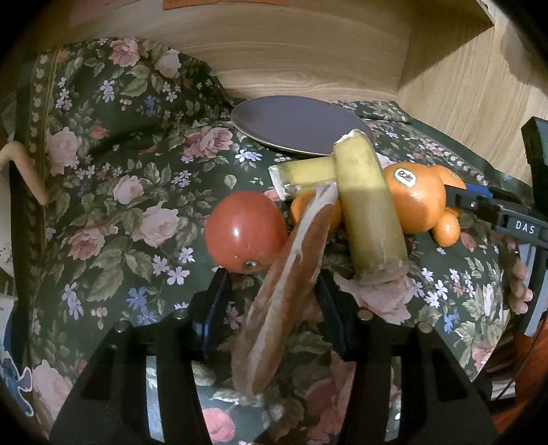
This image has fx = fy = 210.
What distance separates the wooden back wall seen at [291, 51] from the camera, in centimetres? 28.7 centimetres
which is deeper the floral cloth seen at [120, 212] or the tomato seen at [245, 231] the floral cloth
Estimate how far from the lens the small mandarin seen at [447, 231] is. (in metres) 0.134 metres
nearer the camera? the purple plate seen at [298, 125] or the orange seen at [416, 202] the orange
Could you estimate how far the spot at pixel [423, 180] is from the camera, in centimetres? 12.2 centimetres
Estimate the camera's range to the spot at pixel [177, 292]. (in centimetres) 10.9 centimetres
